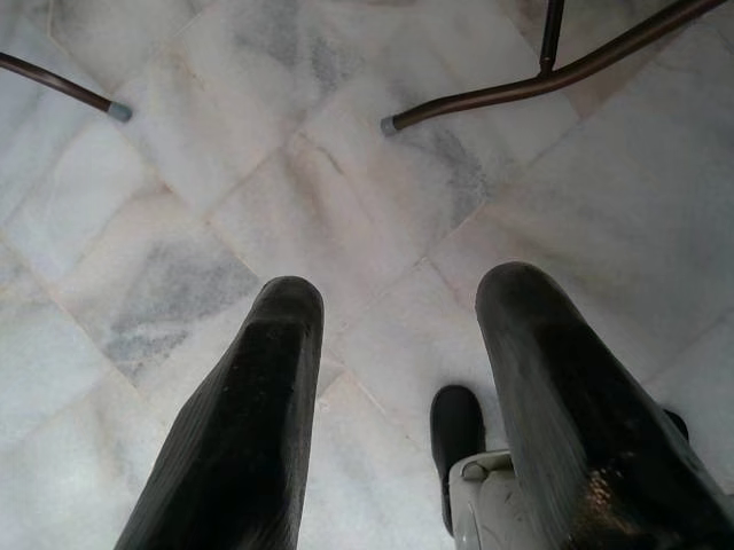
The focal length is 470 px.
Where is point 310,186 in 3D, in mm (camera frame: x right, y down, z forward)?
(-90, -130, 691)

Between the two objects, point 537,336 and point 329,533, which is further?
point 329,533

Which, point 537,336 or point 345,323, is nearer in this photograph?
point 537,336

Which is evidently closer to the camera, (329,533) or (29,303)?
(329,533)

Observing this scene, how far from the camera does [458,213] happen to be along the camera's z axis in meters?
0.664

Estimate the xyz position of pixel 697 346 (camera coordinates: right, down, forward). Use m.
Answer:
(0.426, 0.095, 0.607)

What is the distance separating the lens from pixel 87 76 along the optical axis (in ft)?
2.495

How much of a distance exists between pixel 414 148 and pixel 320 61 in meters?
0.204

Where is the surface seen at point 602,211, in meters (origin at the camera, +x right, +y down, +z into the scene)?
(0.319, -0.087, 0.643)

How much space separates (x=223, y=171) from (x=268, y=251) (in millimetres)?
146

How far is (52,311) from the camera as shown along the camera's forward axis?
70.8 centimetres

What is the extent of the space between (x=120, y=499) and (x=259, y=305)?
2.406 ft

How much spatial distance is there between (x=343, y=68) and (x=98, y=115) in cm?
40.3

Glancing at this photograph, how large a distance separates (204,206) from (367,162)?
0.254 meters

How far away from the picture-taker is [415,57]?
2.296 ft

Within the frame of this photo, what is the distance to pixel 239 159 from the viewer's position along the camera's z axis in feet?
2.322

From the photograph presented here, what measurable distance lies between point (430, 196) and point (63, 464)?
660 millimetres

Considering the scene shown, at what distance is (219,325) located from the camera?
0.677 m

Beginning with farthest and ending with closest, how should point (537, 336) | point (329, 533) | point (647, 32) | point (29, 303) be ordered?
1. point (29, 303)
2. point (329, 533)
3. point (647, 32)
4. point (537, 336)

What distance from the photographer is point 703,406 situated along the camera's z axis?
0.599 metres

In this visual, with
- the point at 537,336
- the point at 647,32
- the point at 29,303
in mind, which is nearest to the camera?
the point at 537,336

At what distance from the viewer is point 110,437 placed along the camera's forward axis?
26.56 inches

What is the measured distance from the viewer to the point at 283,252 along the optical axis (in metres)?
0.682
